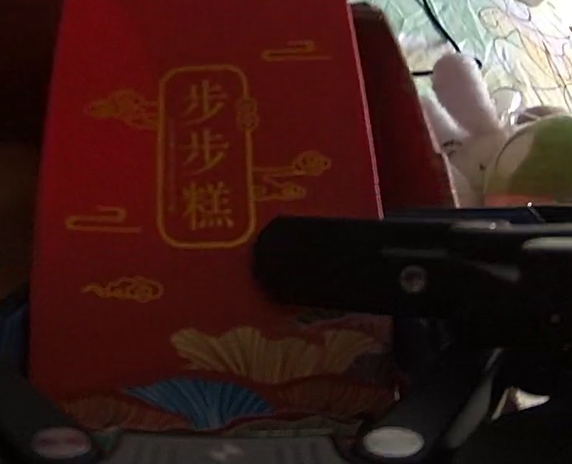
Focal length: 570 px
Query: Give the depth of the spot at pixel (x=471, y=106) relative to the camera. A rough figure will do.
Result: Close to 31 centimeters.
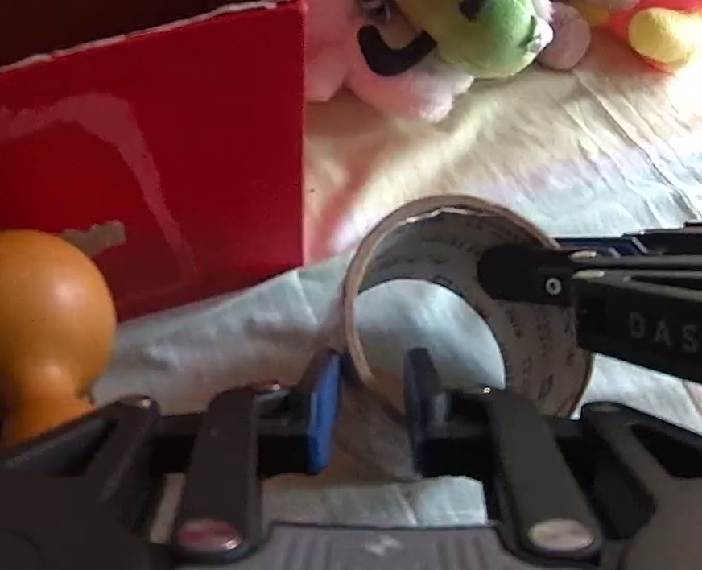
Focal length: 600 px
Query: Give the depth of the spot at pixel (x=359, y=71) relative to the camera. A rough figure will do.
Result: Close to 29 centimeters.
